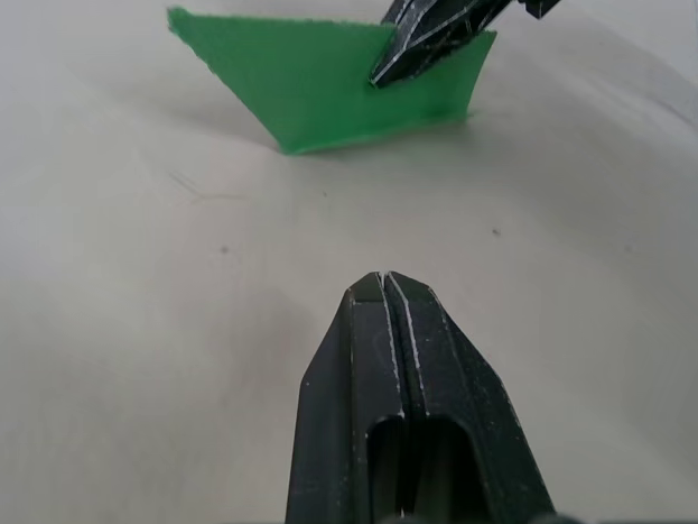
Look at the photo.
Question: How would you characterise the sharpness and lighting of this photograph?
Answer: The image is somewhat soft, with diffuse lighting and faint shadows.

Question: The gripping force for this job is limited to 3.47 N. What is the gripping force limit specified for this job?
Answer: The gripping force limit is 3.47 N.

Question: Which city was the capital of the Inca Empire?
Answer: The capital of the Inca Empire was Cusco.

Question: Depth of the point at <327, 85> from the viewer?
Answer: About 0.170 metres

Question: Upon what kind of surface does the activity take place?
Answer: A pale, slightly marked flat surface

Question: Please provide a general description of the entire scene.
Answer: A black gripper with its jaws closed points into the view from the bottom edge. Near the top, another black tool touches or holds a thin, flat green piece of material. The background is a pale surface with a few small dark marks.

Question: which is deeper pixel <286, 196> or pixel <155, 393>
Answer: Pixel <286, 196>

